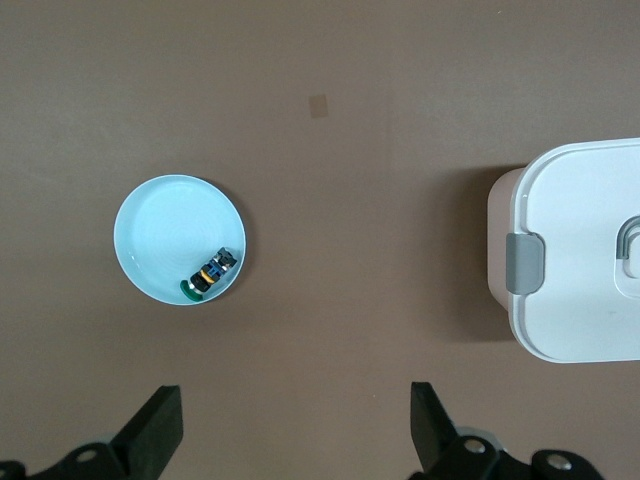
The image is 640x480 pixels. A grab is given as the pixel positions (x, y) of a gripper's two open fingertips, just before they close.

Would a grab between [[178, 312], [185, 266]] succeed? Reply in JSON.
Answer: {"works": true}

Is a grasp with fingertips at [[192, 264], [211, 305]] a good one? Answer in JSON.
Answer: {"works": true}

